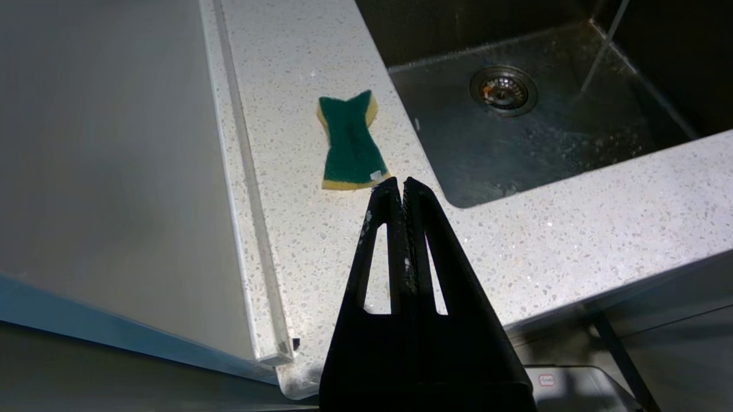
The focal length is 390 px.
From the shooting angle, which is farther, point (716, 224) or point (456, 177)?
point (456, 177)

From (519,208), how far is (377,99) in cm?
18.1

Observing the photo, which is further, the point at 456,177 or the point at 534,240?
the point at 456,177

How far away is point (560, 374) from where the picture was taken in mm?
839

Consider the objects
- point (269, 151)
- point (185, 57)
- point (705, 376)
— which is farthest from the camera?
point (705, 376)

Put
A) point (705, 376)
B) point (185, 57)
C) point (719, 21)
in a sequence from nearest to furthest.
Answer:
point (185, 57) → point (719, 21) → point (705, 376)

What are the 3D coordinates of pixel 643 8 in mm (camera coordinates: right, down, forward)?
(465, -332, 653)

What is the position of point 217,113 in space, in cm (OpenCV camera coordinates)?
(-13.2, -8.3, 35.0)

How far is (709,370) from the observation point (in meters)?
0.727

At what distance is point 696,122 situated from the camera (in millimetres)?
612

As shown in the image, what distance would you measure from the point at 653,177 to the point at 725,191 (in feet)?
0.198

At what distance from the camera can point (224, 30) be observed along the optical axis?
1.461 ft

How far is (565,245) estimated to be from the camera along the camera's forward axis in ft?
1.046

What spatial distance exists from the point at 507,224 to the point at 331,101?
20.3cm

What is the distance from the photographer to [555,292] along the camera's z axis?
30.0 cm

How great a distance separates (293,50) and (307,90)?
6.4 centimetres

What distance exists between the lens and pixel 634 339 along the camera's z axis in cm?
87.9

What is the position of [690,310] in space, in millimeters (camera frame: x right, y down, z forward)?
(605, 195, 721)

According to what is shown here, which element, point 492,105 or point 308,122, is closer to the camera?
point 308,122

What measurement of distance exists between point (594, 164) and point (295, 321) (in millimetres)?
531

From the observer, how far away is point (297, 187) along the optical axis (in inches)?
14.42

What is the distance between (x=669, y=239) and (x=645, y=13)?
535 millimetres

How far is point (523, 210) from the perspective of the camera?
347 millimetres
